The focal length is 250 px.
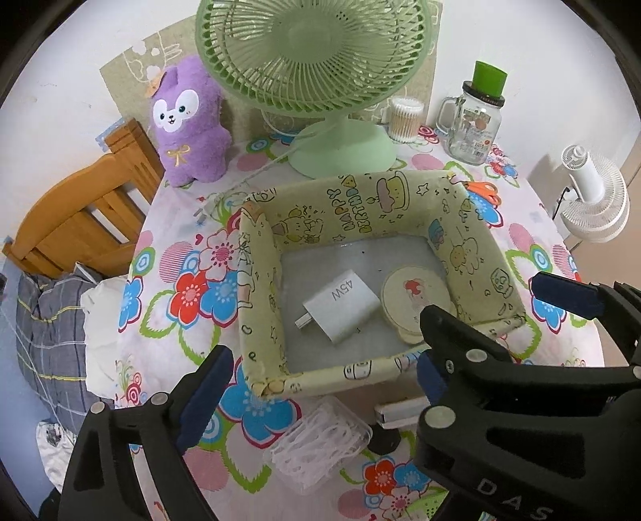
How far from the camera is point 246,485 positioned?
0.562 feet

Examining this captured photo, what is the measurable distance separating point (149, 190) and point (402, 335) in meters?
0.544

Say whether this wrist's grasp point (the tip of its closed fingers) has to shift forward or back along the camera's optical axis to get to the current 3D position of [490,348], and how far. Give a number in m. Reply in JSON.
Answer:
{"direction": "back", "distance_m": 0.067}

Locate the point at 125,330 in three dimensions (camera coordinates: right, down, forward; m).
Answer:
(-0.270, 0.069, 0.250)

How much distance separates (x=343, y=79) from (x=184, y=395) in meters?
0.249

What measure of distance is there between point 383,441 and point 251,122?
513 mm

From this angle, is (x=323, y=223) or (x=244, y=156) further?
(x=244, y=156)

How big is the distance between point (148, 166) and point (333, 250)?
0.415 meters

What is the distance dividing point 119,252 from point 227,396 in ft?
2.206

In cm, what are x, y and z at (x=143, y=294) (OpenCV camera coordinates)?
(-24.8, 1.9, 27.3)

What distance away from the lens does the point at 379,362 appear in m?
0.129

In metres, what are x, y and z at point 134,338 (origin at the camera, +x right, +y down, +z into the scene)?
(-0.247, 0.075, 0.245)

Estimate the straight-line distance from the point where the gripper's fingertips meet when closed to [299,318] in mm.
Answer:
102

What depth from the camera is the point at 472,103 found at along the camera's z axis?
0.247 m

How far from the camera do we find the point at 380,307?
23.4 centimetres

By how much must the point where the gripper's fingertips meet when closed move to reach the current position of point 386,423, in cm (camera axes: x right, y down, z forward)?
(4.8, 7.4, 3.0)

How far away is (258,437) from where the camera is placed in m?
0.195

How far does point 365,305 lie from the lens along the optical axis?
0.691 feet

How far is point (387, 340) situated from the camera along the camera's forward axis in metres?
0.222

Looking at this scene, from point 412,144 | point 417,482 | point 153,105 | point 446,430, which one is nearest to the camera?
point 446,430

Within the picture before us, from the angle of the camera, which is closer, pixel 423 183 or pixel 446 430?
pixel 446 430

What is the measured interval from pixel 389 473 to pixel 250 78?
0.394 meters

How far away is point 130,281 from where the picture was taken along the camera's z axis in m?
0.285

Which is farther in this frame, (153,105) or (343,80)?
(153,105)

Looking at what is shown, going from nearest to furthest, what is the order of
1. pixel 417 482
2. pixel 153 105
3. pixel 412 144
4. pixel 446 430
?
pixel 446 430, pixel 417 482, pixel 153 105, pixel 412 144

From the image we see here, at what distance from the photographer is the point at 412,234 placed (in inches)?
10.44

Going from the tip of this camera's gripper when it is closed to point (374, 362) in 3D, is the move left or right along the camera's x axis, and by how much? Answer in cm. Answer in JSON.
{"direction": "right", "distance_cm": 2.8}
